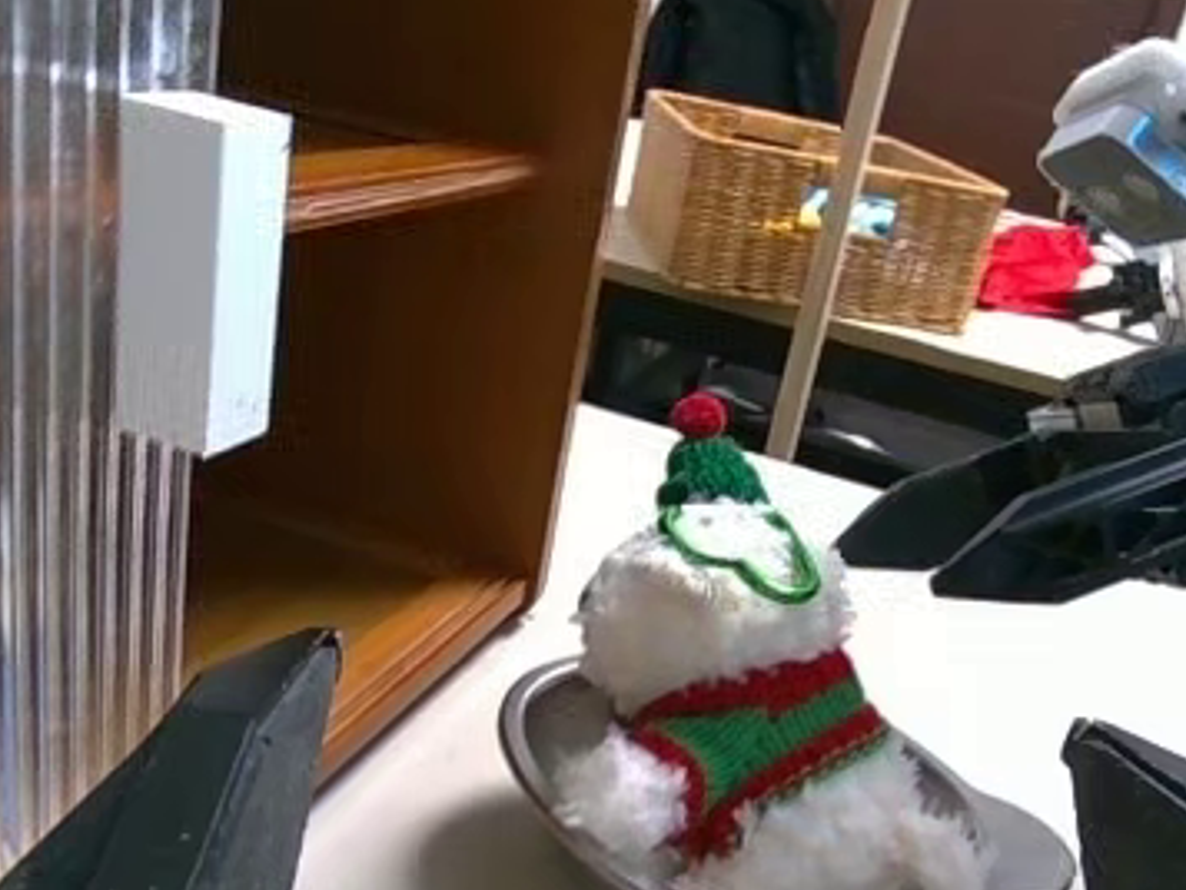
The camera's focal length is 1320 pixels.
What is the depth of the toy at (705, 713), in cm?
33.4
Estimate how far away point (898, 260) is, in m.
1.026
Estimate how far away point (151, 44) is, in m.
0.192
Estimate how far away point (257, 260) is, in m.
0.202
